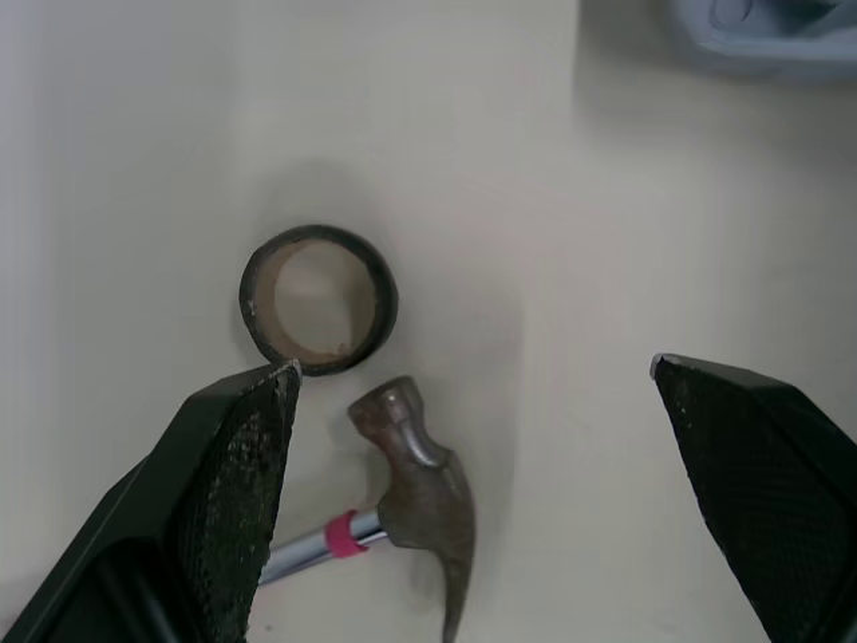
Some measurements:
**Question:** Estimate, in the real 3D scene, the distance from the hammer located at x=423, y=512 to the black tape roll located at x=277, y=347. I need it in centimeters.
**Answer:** Roughly 5.8cm.

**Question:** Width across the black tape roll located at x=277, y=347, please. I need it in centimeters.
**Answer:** Probably around 4.1cm.

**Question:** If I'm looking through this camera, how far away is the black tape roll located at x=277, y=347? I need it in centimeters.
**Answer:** It's about 14.2cm away.

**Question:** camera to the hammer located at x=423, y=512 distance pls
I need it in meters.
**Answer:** It's roughly 0.133m from the lens.

